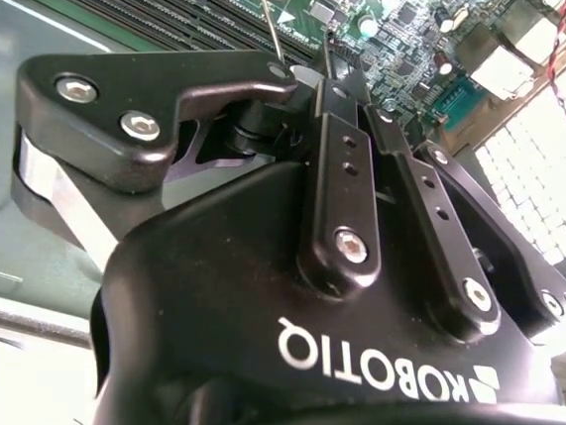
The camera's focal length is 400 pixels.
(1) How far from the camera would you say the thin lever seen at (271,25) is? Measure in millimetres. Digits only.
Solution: 187
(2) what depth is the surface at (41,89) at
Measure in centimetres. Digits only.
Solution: 6.6
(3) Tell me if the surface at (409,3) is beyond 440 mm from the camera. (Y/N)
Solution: N
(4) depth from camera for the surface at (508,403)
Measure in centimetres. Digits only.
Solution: 6.2
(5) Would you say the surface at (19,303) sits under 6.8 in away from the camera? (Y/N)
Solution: Y
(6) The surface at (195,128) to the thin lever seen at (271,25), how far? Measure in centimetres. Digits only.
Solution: 11.7
